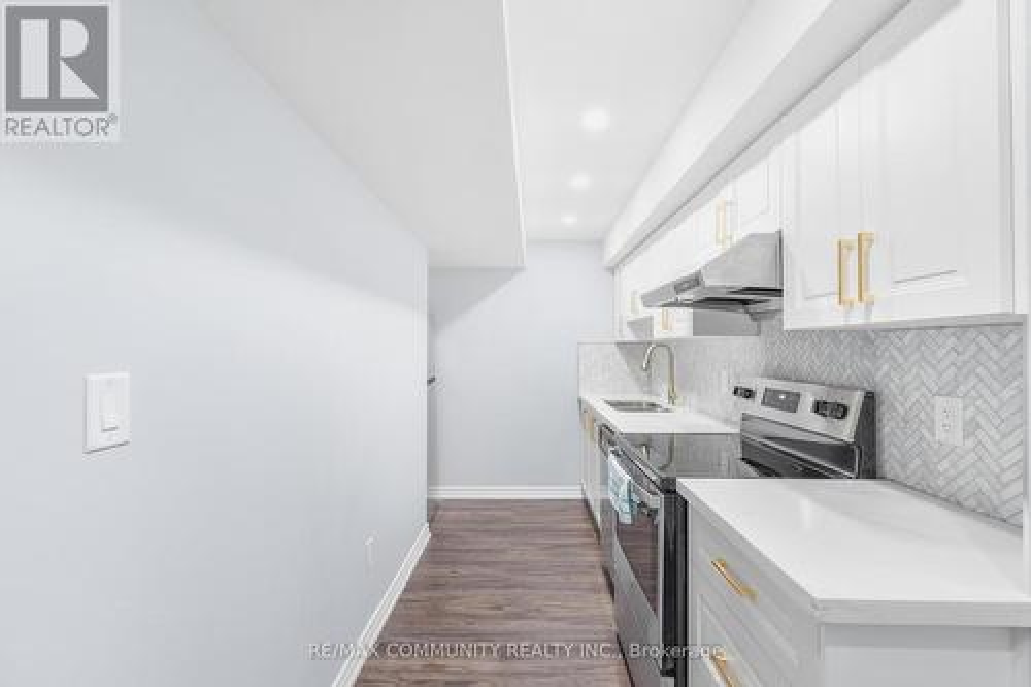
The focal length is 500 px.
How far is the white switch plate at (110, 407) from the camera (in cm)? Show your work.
Edges: (107, 372), (107, 449)
Real size: about 13.4 cm
Apparent size = 449 - 372 = 77 px
Depth = focal length * real size / apparent size = 500 * 13.4 / 77 = 87.0 cm
